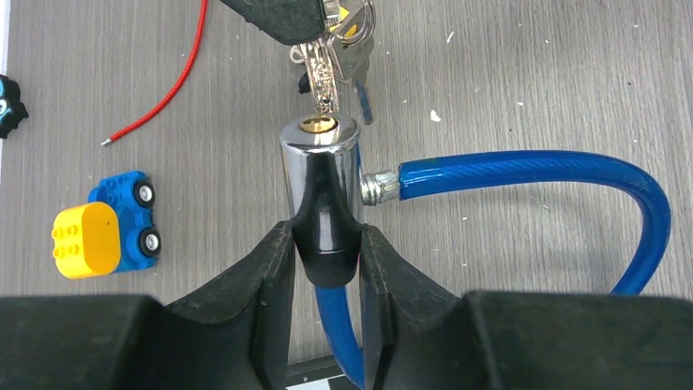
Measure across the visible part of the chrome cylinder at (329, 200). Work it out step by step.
Actual size ≈ 2.2 cm
Opposite edges: (290, 202), (361, 199)
Size in the image = sqrt((361 - 290)^2 + (202 - 199)^2) = 71 px
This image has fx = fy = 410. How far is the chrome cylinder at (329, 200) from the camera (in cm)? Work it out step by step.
Depth = focal length * actual size / size in the image = 410 * 2.2 / 71 = 12.7 cm
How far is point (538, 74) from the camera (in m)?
0.300
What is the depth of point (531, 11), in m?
0.305
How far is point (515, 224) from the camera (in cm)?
29.6
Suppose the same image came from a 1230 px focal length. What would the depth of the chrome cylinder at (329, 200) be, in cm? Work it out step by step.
Depth = focal length * actual size / size in the image = 1230 * 2.2 / 71 = 38.1 cm
